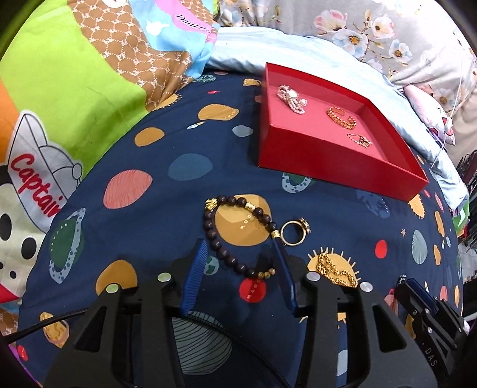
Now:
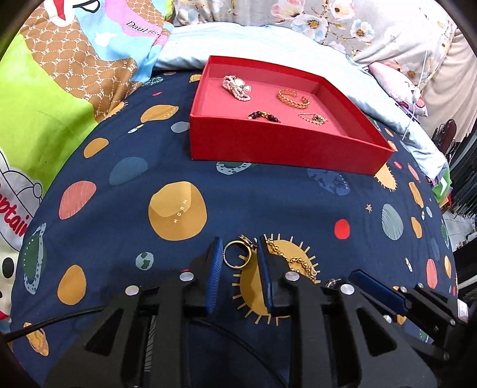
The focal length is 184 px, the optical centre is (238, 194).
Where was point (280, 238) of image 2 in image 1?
[333, 252]
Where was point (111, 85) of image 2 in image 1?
[164, 75]
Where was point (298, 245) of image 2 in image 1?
[347, 259]
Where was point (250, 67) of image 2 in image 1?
[303, 80]
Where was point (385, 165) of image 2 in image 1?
[418, 193]
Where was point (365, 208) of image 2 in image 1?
[400, 232]
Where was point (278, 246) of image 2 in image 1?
[331, 260]
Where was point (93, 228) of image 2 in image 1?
[148, 223]
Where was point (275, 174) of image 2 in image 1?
[331, 192]
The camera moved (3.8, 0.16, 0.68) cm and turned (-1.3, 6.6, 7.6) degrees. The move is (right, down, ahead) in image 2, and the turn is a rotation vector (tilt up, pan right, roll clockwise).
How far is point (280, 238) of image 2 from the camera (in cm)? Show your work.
In image 1: (333, 252)
Lens distortion: too large to triangulate
Depth by eye ~ 13.9 cm
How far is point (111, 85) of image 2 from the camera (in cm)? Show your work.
In image 1: (164, 75)
Lens distortion: too large to triangulate
Depth by eye ~ 20.3 cm
